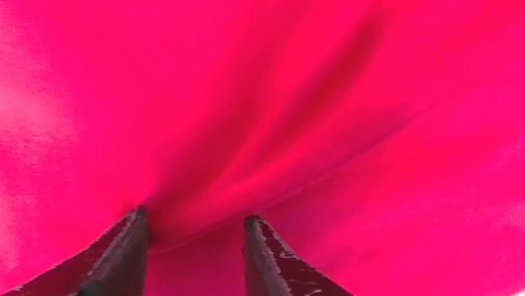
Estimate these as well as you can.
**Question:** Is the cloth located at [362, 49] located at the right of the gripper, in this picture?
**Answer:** yes

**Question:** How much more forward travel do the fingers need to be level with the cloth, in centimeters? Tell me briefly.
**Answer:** 4.0 cm.

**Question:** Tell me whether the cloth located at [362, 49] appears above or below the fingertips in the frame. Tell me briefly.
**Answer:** The cloth located at [362, 49] appears above the fingertips in the frame.

